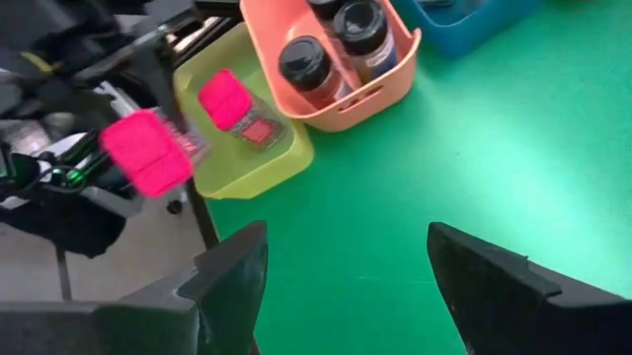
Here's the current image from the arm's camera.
The orange tray at (279, 20), compared to the blue tray at (459, 25), appears on the left side in the image.
Left/right direction to push the blue tray at (459, 25) to the small jar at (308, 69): left.
toward the orange tray at (279, 20), the camera-relative depth direction for the small jar: farther
